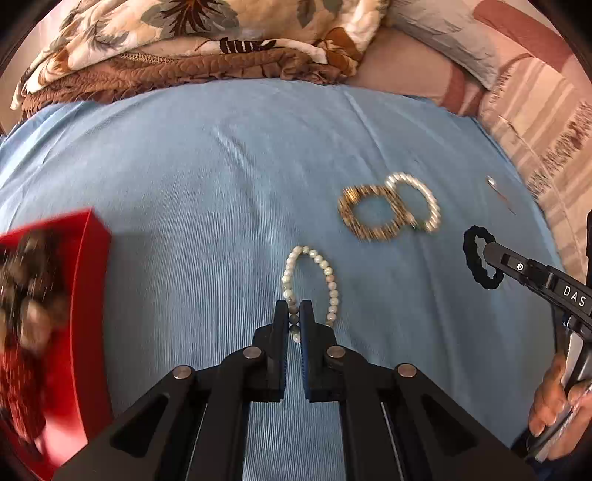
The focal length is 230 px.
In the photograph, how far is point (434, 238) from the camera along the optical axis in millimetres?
190

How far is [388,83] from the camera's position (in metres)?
0.346

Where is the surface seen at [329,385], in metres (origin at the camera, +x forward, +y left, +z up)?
(0.066, -0.012, -0.046)

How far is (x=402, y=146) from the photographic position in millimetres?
248

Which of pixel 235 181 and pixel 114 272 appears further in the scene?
pixel 235 181

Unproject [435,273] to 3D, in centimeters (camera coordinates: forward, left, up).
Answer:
(17.3, -12.5, -2.2)

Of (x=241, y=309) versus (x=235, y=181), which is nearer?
(x=241, y=309)

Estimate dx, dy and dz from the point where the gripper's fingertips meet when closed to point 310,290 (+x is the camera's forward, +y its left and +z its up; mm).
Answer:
(20, -11, 6)

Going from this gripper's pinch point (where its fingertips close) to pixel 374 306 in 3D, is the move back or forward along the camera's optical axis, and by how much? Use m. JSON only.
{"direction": "forward", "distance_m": 0.022}

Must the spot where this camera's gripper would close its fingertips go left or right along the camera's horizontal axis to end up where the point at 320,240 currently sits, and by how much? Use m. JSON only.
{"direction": "right", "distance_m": 0.020}

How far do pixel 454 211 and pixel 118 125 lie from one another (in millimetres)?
430

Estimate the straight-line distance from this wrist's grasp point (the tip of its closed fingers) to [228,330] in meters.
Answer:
0.043

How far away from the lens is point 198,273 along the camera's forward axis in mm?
143

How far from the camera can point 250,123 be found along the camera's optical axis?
0.721 feet

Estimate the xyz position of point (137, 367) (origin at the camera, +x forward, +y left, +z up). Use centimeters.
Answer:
(10.5, 10.0, -7.7)

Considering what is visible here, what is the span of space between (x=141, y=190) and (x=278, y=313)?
16.2 centimetres

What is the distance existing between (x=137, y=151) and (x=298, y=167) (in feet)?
0.563

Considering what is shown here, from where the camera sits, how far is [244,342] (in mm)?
129

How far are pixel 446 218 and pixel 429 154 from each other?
113 mm

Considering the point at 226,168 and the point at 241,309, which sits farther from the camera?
the point at 226,168

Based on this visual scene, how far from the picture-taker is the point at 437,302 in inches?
6.34

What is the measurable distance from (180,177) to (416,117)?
37.8 centimetres

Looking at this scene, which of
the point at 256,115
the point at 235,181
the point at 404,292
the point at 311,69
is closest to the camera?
the point at 404,292

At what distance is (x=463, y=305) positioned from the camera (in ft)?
0.534

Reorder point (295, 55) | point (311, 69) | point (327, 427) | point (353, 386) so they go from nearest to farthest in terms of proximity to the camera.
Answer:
point (353, 386), point (327, 427), point (295, 55), point (311, 69)

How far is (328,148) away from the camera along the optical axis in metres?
0.218

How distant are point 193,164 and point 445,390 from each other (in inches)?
11.44
